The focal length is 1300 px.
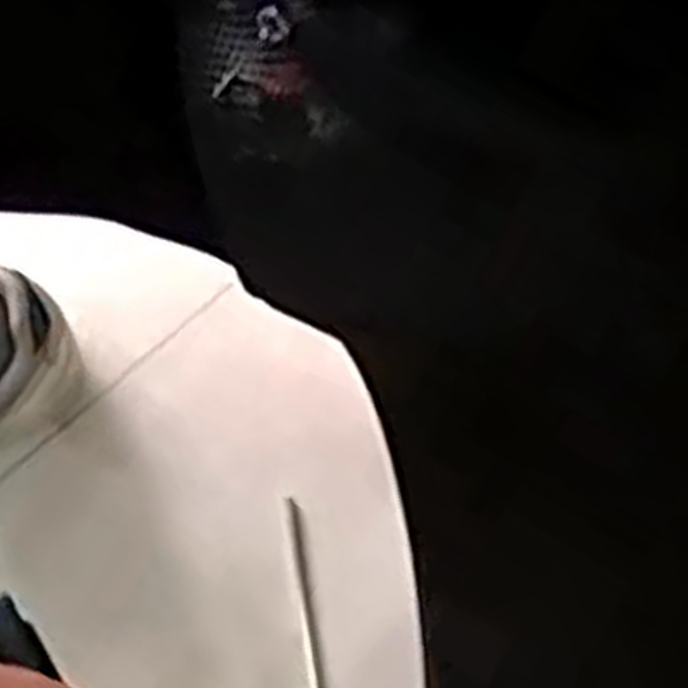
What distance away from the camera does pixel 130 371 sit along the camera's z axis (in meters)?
0.776

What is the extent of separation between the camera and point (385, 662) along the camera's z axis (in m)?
0.729

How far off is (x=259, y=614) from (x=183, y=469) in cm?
9.3

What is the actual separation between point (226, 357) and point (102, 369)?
0.075 meters

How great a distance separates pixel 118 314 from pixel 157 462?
0.301 ft

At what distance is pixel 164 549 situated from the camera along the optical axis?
2.394 feet

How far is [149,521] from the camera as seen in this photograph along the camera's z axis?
2.409 ft

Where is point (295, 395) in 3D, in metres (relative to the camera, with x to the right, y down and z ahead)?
(-0.029, 0.031, 0.767)

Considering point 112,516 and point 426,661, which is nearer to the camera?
point 426,661

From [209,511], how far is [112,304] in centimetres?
13.4

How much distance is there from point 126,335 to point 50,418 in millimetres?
67

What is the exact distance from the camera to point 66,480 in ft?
2.431

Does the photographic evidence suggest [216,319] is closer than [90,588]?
No

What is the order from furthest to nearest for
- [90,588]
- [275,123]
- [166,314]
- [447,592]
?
[166,314], [90,588], [447,592], [275,123]

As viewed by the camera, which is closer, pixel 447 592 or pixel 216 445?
pixel 447 592

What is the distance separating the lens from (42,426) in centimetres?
75.2

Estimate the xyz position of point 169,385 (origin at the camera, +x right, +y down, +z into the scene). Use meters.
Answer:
(-0.104, 0.025, 0.771)

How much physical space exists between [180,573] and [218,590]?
0.023 m

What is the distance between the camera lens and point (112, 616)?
70.9cm

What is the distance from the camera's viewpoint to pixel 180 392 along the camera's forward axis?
768mm

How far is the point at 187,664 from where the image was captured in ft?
2.320

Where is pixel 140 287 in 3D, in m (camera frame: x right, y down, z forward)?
(-0.122, -0.034, 0.770)

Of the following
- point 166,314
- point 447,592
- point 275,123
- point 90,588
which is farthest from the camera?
point 166,314
